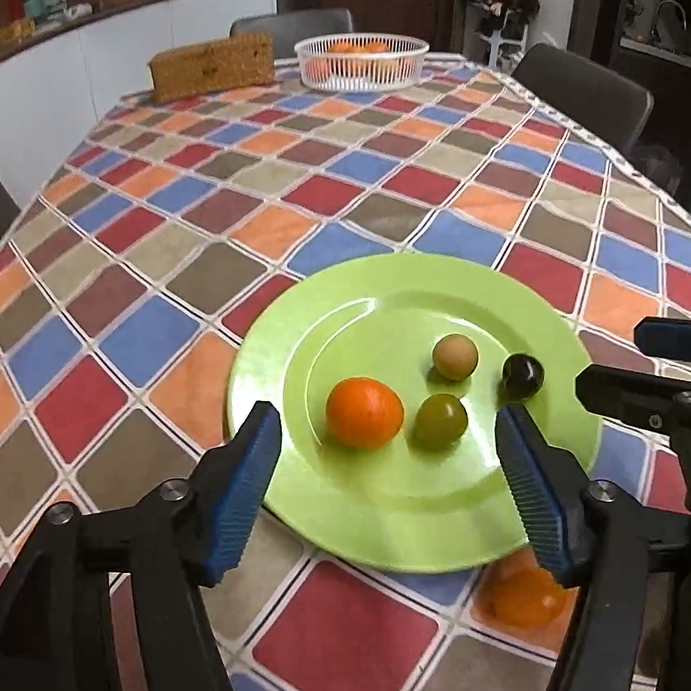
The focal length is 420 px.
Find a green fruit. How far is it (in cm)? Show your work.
Position in the image: (440, 424)
Edges: (416, 415), (466, 430)
Apparent span = √((466 − 416)² + (430 − 415)²) = 52 px
Real span ≈ 2.8 cm
Depth = focal length × real span ÷ apparent span = 420 × 2.8 ÷ 52 = 22.6 cm
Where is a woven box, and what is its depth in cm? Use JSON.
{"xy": [239, 61], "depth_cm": 69.2}
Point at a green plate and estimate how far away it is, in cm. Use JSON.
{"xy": [394, 507], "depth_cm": 19.1}
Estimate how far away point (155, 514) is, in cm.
6.7
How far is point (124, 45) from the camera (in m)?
1.276
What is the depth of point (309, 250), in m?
0.349
